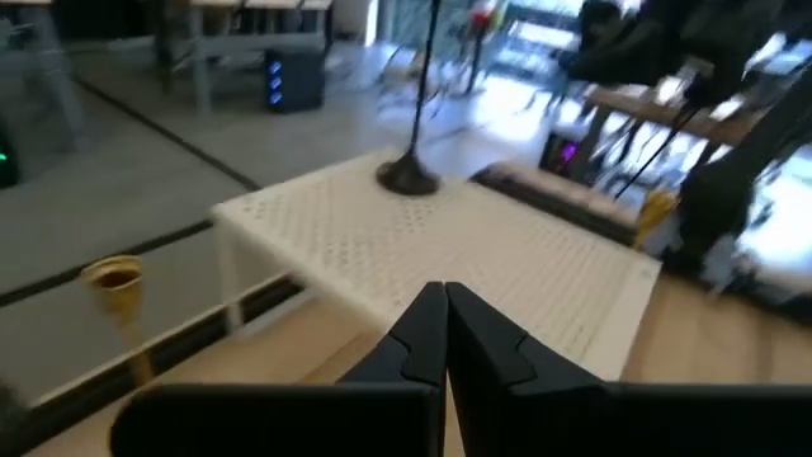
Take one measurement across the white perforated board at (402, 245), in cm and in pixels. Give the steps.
True span ~ 34.4 cm
Opposite edges: (243, 195), (638, 321)
Span in the image = sqrt((638 - 243)**2 + (321 - 195)**2) = 415 px
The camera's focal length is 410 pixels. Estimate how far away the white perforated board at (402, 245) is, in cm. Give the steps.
Distance = focal length * true span / span in the image = 410 * 34.4 / 415 = 34.0 cm
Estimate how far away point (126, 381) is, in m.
0.365
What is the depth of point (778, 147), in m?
0.579
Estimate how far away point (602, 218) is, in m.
0.771
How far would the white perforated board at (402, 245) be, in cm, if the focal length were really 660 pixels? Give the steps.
Distance = focal length * true span / span in the image = 660 * 34.4 / 415 = 54.7 cm
